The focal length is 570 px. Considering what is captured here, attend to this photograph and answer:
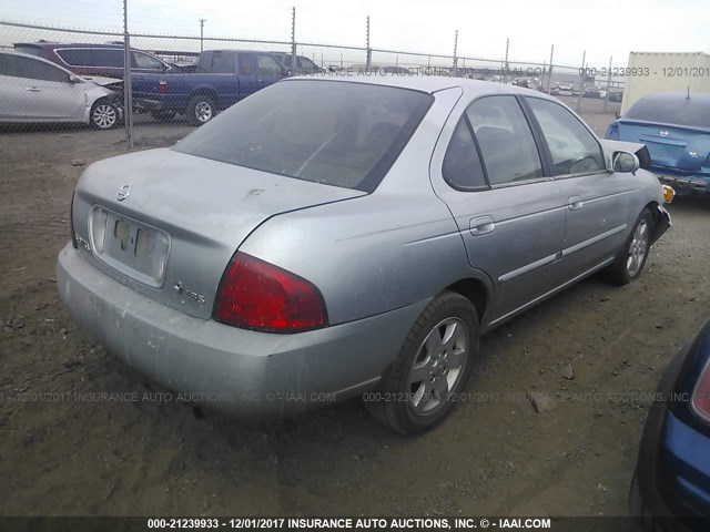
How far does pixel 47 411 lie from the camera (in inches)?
108

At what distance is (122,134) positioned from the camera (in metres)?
10.7

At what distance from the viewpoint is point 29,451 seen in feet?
8.13

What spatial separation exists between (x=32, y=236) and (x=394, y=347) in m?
4.01

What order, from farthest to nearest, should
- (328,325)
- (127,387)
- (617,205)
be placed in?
(617,205), (127,387), (328,325)

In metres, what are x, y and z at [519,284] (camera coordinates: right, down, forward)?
(0.92, 0.10, 3.15)

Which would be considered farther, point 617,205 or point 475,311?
point 617,205

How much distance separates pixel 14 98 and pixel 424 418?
10.4 m

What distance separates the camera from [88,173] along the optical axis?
2766 mm

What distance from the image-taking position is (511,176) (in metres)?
3.11

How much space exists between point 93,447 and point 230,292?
3.70 ft

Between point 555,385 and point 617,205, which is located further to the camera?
point 617,205

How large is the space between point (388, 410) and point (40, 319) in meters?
2.37

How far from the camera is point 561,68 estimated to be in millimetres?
17844

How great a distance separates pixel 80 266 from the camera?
2.63 meters

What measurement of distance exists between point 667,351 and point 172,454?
311 centimetres

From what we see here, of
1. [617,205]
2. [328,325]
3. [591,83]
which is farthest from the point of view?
[591,83]

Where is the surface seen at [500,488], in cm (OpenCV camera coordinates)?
(63, 97, 246)

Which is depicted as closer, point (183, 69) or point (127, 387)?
point (127, 387)

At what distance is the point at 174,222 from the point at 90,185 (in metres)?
0.74

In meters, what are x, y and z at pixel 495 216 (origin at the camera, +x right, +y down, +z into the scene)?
(0.70, -0.25, 2.83)

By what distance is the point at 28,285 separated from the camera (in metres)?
3.98

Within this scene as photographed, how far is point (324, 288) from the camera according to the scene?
6.69 feet
